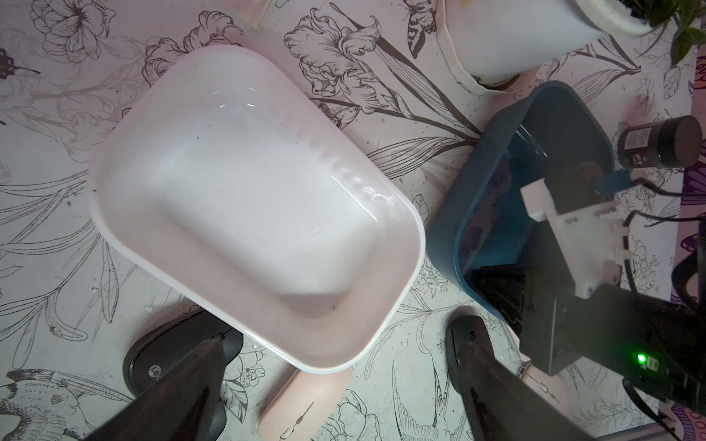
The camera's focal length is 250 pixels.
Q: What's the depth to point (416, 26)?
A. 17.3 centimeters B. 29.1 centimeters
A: B. 29.1 centimeters
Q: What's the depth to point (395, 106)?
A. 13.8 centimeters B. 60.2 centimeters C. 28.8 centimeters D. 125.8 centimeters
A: C. 28.8 centimeters
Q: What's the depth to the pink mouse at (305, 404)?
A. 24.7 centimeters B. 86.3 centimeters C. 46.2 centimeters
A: A. 24.7 centimeters
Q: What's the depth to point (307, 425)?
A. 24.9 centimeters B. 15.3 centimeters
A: A. 24.9 centimeters
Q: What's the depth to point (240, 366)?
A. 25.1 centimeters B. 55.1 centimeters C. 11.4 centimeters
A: A. 25.1 centimeters
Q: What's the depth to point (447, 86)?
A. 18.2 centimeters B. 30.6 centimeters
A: B. 30.6 centimeters
